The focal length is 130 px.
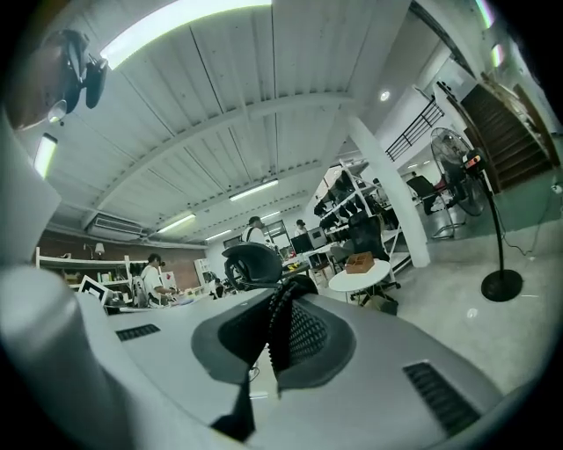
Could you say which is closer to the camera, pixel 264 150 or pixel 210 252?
pixel 264 150

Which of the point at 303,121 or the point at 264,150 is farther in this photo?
the point at 264,150

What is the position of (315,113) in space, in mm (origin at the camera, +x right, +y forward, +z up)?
(598, 1889, 1884)

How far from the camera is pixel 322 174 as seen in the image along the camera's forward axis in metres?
3.802

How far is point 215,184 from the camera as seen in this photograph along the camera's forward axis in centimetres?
279.5

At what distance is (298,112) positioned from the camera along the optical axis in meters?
1.791

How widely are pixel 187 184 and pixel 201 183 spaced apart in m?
0.280

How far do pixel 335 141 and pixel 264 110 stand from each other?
179.6 cm

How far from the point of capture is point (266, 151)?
246.8 cm

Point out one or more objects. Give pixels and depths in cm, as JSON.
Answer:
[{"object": "chair", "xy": [252, 261], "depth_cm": 44.5}]

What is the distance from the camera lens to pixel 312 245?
120.99 inches

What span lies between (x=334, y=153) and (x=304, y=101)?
5.175 feet

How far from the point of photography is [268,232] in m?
4.707

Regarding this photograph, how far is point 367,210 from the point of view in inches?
67.09

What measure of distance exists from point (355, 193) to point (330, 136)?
5.309ft

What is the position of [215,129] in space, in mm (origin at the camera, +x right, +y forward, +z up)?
(-836, 1389, 1182)

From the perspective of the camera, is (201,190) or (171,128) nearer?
(171,128)

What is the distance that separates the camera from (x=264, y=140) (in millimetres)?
2155
